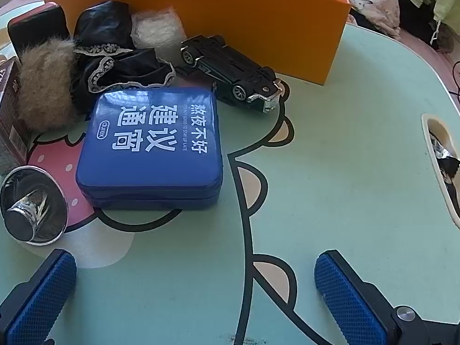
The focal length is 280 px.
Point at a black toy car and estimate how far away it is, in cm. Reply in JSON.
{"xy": [232, 73], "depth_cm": 15.0}
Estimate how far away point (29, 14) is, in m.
0.14
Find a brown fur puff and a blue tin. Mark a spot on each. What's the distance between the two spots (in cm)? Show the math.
Brown fur puff: at (45, 89), depth ≈ 13.4 cm
Blue tin: at (152, 149), depth ≈ 12.0 cm
Offset across the image ≈ 7.1 cm
Depth offset = 13.4 − 12.0 = 1.4 cm
Distance = √(offset across the image² + depth offset²) = √(7.1² + 1.4²) = 7.2 cm
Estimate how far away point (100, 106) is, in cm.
13.7
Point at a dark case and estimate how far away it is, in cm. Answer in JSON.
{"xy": [36, 25], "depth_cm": 13.8}
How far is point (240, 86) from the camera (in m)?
0.14
